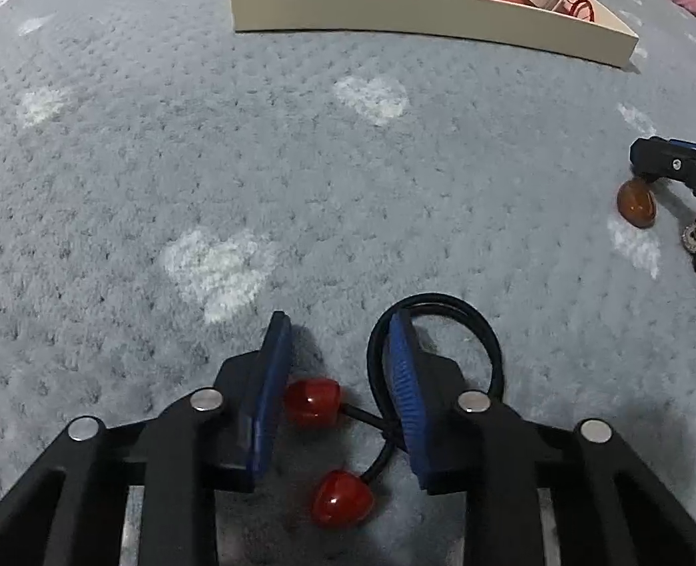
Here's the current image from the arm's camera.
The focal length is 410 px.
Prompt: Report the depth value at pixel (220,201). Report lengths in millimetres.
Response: About 151 mm

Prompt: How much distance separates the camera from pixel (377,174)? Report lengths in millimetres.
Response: About 168 mm

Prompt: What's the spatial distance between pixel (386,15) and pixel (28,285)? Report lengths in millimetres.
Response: About 248 mm

